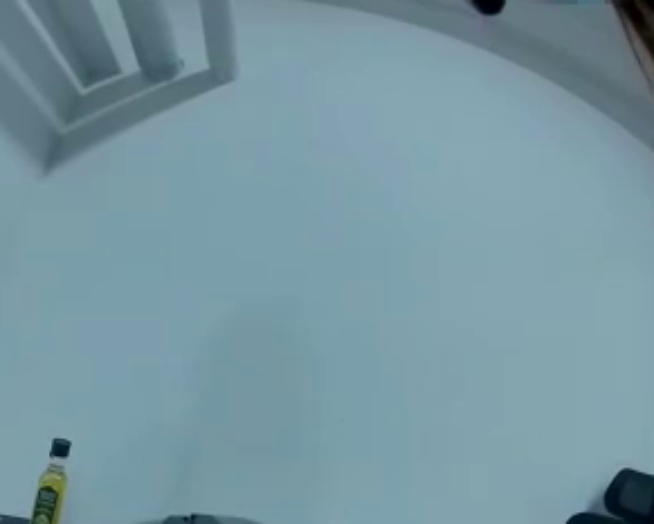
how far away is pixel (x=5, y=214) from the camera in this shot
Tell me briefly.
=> Pixel (x=5, y=214) sits 27.7 inches from the camera.
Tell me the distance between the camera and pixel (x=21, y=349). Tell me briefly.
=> The scene depth at pixel (x=21, y=349) is 25.5 inches.
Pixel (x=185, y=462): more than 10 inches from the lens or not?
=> Yep
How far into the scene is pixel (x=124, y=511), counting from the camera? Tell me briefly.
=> The camera sees pixel (x=124, y=511) at a depth of 22.4 inches.
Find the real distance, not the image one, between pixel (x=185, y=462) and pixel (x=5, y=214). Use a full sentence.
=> The direct distance between pixel (x=185, y=462) and pixel (x=5, y=214) works out to 34.7 inches.
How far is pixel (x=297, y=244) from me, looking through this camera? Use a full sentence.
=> From where the picture was taken, pixel (x=297, y=244) is about 35.8 inches away.
